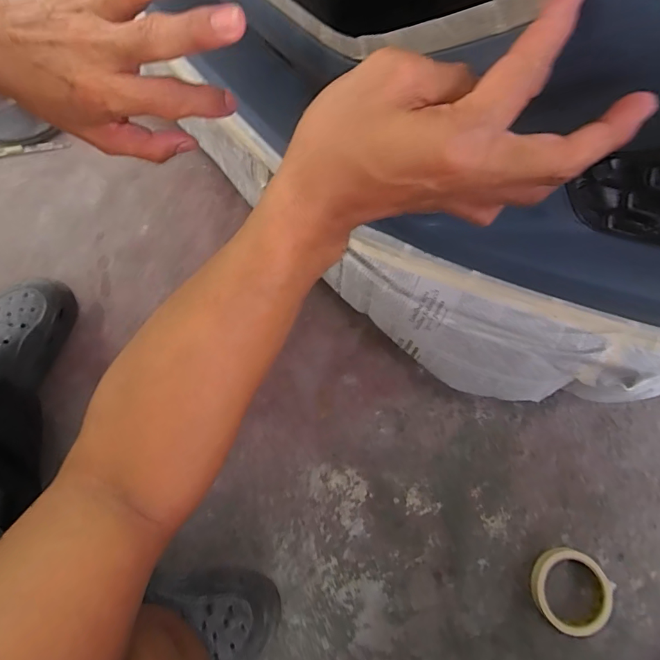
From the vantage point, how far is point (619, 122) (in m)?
0.195

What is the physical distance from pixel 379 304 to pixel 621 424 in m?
0.412

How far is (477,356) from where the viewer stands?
19.23 inches

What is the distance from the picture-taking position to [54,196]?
2.252 feet

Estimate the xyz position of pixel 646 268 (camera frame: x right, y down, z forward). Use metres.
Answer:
(0.310, -0.060, 0.415)

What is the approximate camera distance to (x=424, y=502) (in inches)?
23.03

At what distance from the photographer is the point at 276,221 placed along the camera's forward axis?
0.214 meters

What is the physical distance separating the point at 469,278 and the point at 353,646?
0.489 metres

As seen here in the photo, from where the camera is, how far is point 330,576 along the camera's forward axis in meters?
0.555

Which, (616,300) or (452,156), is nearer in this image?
(452,156)

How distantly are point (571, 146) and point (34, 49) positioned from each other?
0.959 ft

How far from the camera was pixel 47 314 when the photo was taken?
586mm

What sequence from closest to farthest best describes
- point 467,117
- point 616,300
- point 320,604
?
point 467,117 < point 616,300 < point 320,604

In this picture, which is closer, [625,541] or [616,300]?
[616,300]

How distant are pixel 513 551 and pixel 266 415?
38.4cm

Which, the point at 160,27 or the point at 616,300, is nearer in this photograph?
the point at 160,27

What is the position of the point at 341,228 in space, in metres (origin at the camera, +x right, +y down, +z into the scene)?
(0.006, -0.054, 0.226)

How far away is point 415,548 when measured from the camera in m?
0.572

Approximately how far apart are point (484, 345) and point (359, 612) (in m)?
0.392

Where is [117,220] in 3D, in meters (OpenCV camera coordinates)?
(-0.339, -0.174, 0.677)

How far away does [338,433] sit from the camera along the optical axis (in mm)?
609

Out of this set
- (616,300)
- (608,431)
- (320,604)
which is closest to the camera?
(616,300)

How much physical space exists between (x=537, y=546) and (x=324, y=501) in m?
0.294
